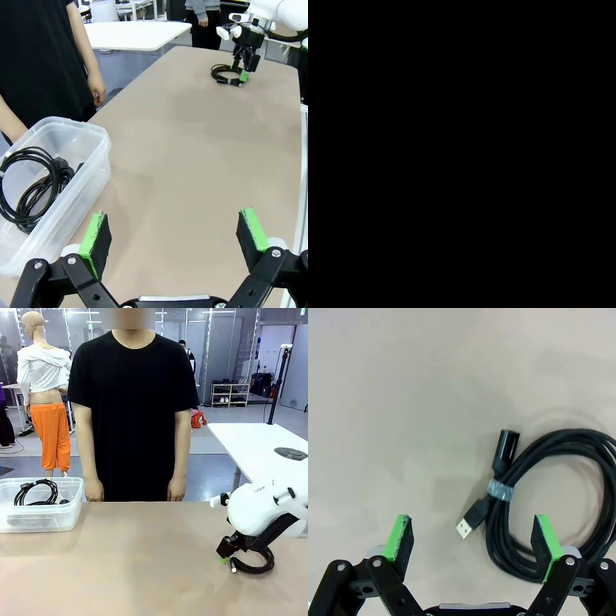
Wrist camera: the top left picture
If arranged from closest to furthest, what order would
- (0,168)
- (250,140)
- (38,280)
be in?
(38,280) → (0,168) → (250,140)

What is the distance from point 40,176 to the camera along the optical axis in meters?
0.515

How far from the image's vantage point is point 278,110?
0.639 m

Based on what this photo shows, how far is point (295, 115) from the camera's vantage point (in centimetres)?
61.5

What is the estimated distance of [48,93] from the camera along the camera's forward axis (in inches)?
25.94

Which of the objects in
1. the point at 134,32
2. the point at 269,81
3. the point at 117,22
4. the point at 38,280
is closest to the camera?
the point at 38,280

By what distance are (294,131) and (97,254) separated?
0.634 m

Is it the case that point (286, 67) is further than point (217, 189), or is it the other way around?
point (286, 67)

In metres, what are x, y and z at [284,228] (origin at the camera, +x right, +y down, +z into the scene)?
(0.249, 0.143, 0.382)

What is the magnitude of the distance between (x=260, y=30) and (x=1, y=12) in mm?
730

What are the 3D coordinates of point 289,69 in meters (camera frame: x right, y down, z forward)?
(0.582, -0.373, 0.845)

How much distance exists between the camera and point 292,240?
35.9 cm

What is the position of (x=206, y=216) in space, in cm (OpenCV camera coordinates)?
(9.9, 11.9, 42.3)

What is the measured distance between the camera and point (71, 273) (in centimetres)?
8.6

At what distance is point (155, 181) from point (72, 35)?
1.944 ft

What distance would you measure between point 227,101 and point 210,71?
0.712ft

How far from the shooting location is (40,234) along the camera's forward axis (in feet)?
1.004

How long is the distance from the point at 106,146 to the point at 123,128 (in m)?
0.214

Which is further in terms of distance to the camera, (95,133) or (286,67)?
(286,67)

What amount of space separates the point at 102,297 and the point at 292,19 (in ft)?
2.346

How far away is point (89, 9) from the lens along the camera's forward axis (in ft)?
11.229

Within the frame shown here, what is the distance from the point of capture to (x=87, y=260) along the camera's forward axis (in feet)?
0.333

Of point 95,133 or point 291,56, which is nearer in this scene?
point 95,133
